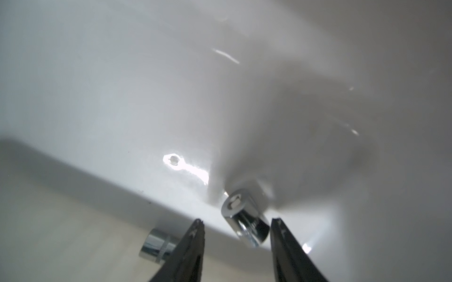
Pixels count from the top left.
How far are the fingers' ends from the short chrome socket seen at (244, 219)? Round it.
Approx. 0.01 metres
